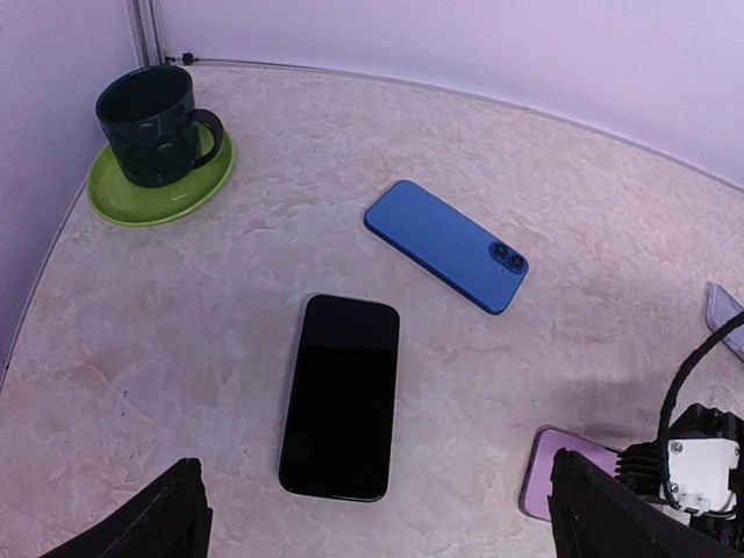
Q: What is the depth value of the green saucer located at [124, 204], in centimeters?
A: 32.8 cm.
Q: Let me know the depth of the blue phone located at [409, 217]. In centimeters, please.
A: 36.2 cm.
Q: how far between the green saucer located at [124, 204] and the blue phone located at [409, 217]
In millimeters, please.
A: 265 mm.
